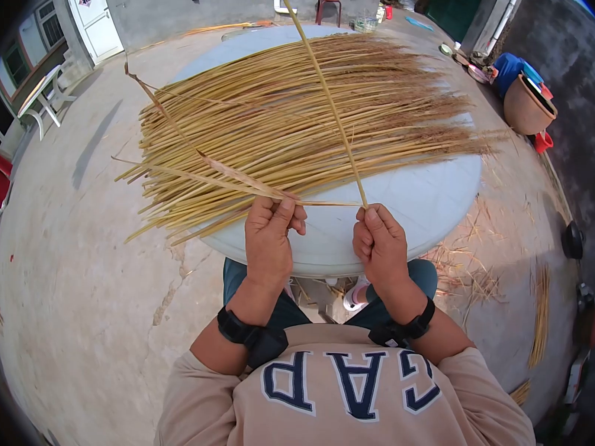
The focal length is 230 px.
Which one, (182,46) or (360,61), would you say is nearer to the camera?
(360,61)

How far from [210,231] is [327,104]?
33.9 cm

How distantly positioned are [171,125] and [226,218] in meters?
0.260

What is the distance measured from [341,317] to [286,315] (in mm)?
547

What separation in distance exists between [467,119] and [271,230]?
1.983ft

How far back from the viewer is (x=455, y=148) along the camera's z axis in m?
0.404

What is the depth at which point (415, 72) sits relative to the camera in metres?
0.503

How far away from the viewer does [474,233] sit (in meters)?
1.095

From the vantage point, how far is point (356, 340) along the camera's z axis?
1.182ft

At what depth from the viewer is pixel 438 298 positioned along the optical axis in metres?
0.984

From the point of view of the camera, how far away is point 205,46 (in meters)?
1.576

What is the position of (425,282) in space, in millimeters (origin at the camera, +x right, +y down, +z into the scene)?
(365, 174, 566)

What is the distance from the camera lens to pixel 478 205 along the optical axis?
1165 millimetres

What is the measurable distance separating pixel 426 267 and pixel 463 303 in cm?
72.1

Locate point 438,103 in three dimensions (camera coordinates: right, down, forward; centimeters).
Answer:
(34.8, -29.8, 43.1)

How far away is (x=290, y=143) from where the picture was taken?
37.9 cm

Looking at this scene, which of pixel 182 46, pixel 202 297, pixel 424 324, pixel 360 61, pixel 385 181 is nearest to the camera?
pixel 424 324

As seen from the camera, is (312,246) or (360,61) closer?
(312,246)

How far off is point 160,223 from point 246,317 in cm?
22.6

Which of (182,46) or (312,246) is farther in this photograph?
(182,46)

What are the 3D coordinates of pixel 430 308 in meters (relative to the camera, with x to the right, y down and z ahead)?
(0.196, 0.129, 0.280)

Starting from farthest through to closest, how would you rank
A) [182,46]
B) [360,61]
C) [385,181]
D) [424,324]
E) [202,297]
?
[182,46] → [202,297] → [360,61] → [385,181] → [424,324]

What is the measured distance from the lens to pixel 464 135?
420 mm
